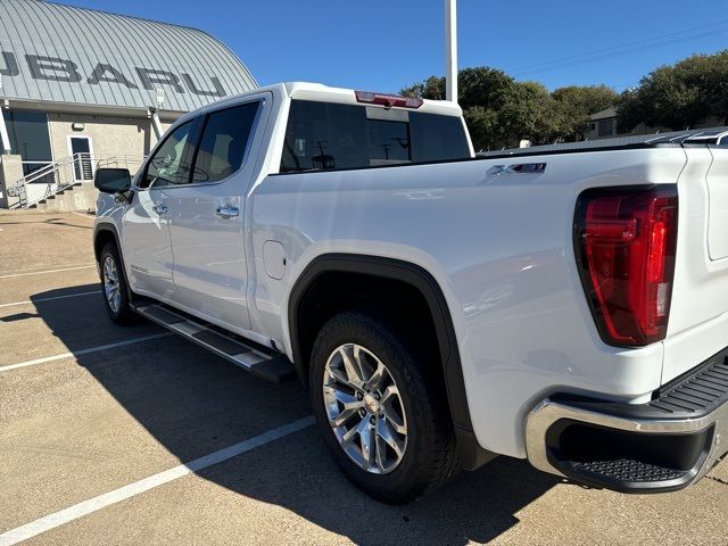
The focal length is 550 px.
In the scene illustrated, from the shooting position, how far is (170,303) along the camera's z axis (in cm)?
450

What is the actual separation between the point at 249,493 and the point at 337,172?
1.65 m

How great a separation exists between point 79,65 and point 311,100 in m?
23.7

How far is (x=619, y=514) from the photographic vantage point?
8.14 ft

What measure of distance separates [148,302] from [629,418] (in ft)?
15.1

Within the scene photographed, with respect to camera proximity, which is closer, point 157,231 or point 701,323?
point 701,323

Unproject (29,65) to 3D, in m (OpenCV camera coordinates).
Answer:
(-12.92, -8.01, 21.22)

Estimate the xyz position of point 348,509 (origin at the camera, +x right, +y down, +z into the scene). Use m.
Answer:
(-0.07, 1.11, 2.58)

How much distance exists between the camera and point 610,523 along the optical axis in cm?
242

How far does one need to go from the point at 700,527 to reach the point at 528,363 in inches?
51.2

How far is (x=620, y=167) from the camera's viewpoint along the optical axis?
1.64 meters

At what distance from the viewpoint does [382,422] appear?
8.24ft

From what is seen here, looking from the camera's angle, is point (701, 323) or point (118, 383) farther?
point (118, 383)

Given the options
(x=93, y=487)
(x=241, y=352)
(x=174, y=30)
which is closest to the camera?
(x=93, y=487)

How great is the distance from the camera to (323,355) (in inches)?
107

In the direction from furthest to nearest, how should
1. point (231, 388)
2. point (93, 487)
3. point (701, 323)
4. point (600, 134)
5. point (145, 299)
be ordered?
point (600, 134)
point (145, 299)
point (231, 388)
point (93, 487)
point (701, 323)

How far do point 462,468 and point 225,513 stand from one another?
3.73 feet

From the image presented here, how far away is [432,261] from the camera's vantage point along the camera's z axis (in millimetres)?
2096

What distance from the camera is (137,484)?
2.85 meters

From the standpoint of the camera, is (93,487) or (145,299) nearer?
(93,487)

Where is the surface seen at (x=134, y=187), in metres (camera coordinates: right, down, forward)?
(-2.01, -0.75, 4.82)

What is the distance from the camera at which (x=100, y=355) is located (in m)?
4.97

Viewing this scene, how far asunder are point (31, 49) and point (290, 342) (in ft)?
81.9
